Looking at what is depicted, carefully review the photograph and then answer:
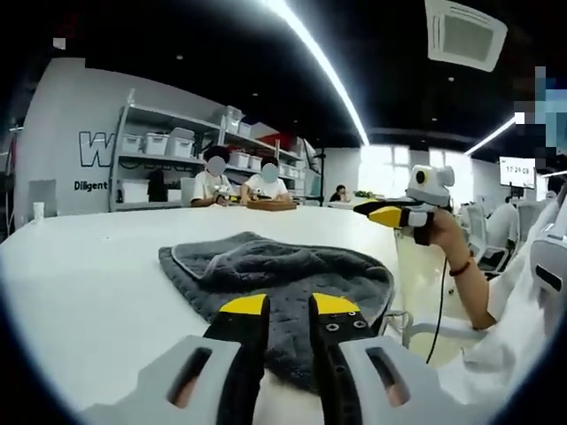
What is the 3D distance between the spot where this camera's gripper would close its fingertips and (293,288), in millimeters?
106

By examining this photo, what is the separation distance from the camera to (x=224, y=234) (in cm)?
53.9

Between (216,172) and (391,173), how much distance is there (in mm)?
5243

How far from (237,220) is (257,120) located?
3950mm

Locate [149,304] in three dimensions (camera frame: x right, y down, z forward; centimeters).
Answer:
(-15.9, 10.6, 15.3)

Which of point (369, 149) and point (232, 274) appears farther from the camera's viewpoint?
point (369, 149)

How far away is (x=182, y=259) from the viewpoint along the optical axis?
0.261 meters

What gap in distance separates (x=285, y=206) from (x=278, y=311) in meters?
1.239

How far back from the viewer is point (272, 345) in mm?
120

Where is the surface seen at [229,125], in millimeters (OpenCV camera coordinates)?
(-900, -1377, 2657)

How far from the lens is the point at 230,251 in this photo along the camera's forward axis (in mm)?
286

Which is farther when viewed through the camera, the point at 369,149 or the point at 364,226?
the point at 369,149

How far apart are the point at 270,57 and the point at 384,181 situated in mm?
4731

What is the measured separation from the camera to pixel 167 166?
2.387m

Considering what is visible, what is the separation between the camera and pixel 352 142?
17.577 feet

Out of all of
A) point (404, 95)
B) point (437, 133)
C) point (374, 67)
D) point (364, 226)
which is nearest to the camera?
point (364, 226)

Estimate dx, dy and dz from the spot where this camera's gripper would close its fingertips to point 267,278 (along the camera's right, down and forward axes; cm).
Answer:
(-2.2, 3.4, 10.5)

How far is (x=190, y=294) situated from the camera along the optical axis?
7.14 inches

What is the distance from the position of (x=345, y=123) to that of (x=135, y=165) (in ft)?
14.775

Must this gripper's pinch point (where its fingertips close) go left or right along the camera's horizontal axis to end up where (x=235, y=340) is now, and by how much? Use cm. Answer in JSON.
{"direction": "left", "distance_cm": 1.8}

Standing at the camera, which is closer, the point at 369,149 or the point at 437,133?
the point at 437,133

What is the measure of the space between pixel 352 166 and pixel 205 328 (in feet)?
20.083

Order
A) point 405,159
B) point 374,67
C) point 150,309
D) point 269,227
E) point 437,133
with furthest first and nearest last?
point 405,159 > point 437,133 > point 374,67 > point 269,227 > point 150,309

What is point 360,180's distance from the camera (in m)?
5.529

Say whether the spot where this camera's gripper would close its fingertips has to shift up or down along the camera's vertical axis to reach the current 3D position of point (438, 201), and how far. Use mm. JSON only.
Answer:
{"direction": "up", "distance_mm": 68}

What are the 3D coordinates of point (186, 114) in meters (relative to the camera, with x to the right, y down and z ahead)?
(-1.665, -1.620, 2.488)

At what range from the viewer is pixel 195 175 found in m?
2.865
